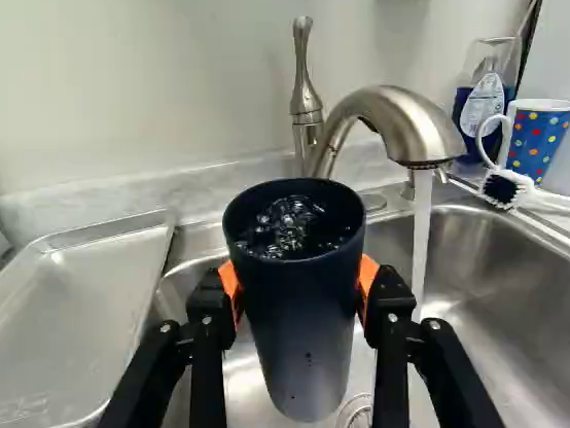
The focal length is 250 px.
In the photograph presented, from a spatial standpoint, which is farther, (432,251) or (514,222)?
(432,251)

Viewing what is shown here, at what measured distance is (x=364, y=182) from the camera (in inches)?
19.83

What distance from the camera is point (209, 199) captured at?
1.507 feet

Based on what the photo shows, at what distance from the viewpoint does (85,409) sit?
0.212 meters

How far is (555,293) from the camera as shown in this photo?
0.306m

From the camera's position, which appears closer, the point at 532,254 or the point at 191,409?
the point at 191,409

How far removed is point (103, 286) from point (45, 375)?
0.375ft

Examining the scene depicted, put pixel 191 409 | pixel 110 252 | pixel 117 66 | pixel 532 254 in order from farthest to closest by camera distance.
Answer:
pixel 110 252, pixel 117 66, pixel 532 254, pixel 191 409

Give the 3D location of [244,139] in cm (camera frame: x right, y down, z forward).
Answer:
(-7.3, -13.5, 44.9)

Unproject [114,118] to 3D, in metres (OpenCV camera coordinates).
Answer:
(-0.266, -0.149, 0.396)

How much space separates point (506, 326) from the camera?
0.394m

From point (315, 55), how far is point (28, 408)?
0.545 meters

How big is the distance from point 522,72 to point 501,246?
33.0cm

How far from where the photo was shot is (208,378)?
0.326 feet

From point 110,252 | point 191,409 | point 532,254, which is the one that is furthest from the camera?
point 110,252

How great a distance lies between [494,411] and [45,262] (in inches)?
22.25

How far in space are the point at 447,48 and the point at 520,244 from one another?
14.37 inches

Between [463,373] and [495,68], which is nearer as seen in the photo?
[463,373]

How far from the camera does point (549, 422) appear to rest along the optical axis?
11.80 inches

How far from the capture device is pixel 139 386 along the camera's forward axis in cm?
9.7

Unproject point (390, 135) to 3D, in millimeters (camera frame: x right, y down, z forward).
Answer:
(78, -58, 178)

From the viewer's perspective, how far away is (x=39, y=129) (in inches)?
15.09

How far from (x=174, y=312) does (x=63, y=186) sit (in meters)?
0.284
